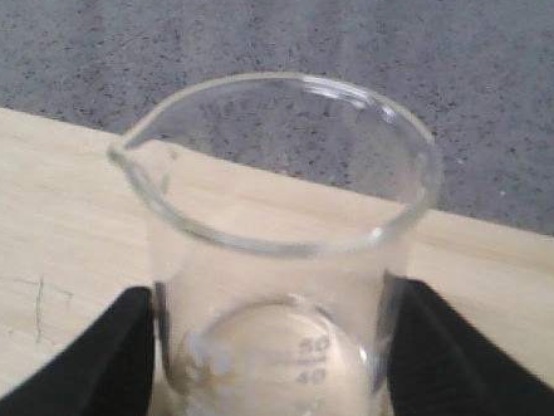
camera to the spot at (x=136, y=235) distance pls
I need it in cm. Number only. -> 16.5
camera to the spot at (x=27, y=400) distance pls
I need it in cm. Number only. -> 7.8
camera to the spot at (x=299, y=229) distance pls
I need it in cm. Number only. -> 14.9
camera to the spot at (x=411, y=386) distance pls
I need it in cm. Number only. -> 10.4
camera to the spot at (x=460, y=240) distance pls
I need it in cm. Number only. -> 16.8
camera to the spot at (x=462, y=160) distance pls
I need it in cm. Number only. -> 23.2
